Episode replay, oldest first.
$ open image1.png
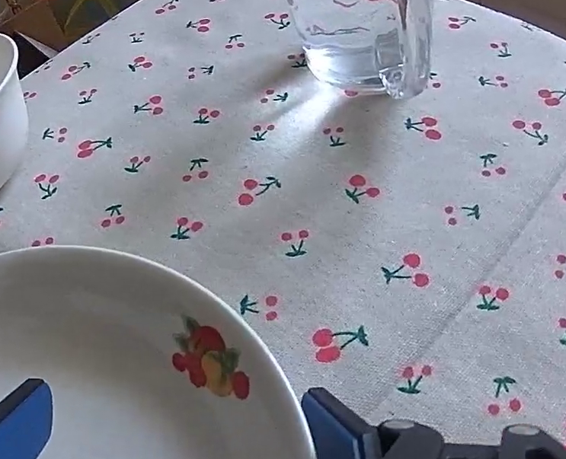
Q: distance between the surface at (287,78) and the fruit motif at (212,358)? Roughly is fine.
About 17 centimeters apart.
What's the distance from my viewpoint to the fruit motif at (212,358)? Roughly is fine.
Close to 14 centimeters.
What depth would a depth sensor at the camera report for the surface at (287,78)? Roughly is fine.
About 27 centimeters.
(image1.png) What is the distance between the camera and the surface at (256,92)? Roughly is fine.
26 centimeters, roughly.
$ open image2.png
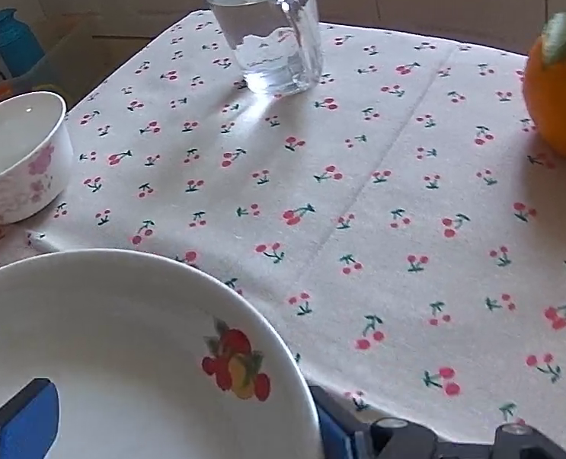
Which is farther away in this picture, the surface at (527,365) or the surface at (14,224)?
The surface at (14,224).
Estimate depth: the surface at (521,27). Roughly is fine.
Its depth is about 99 centimeters.
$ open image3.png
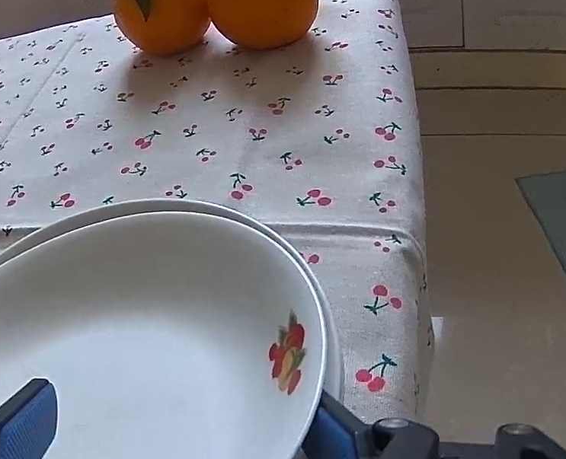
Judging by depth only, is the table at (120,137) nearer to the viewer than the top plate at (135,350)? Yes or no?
no
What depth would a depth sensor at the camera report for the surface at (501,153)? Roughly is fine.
Estimated at 107 centimeters.
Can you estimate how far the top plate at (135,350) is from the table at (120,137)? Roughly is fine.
roughly 21 centimeters
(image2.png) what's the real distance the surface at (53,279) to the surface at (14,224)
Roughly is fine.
About 24 centimeters apart.
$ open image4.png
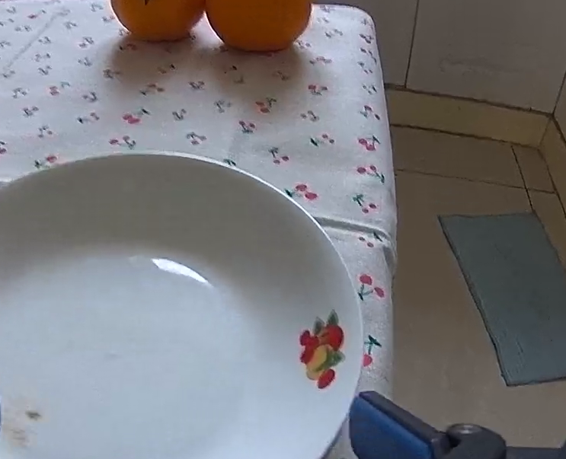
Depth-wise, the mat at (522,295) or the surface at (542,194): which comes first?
Pretty sure it's the mat at (522,295).
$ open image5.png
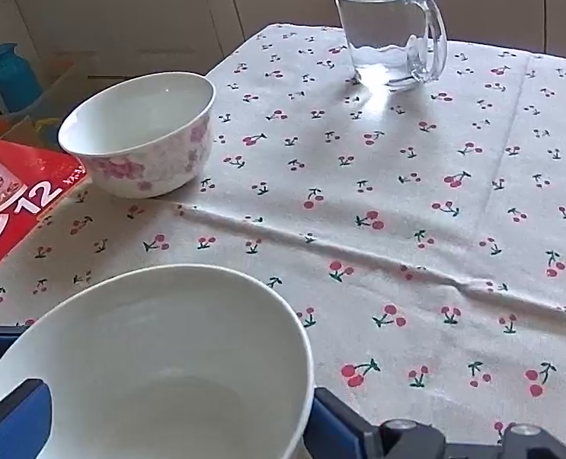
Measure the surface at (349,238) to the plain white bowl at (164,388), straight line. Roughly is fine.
Just about 17 centimeters.
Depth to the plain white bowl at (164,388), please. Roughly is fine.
Its depth is about 18 centimeters.
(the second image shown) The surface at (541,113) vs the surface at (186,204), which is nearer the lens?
The surface at (541,113) is closer.
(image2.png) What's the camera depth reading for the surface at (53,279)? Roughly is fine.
15 centimeters, roughly.
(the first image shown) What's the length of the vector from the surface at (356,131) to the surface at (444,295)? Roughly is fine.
approx 9 centimeters
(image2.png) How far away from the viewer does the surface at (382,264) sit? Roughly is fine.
28 centimeters or so.
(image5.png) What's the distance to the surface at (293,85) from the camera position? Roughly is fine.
The camera is 47 centimeters from the surface at (293,85).
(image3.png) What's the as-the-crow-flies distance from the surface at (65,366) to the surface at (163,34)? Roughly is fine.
It's about 29 centimeters.
